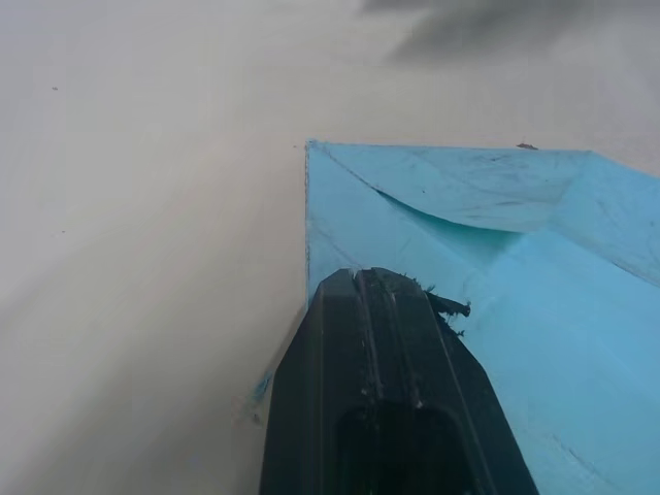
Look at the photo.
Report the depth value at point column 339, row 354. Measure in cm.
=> 6.1 centimetres.
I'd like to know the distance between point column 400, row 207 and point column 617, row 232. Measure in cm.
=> ~6.5 centimetres
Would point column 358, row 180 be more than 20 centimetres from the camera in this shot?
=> no
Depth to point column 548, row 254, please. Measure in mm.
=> Depth: 111 millimetres.
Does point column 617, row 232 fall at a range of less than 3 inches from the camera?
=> no
